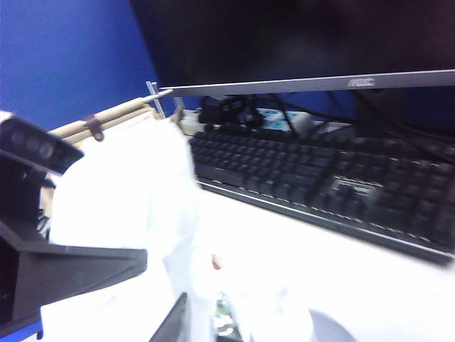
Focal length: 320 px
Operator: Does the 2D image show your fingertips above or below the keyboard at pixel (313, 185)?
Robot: Below.
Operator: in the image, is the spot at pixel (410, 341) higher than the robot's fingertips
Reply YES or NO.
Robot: NO.
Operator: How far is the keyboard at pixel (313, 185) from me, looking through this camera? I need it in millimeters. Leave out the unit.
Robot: 378
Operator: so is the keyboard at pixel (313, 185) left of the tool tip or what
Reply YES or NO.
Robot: NO.
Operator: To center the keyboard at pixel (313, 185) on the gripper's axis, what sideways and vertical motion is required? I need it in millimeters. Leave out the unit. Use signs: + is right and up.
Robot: 99, -131
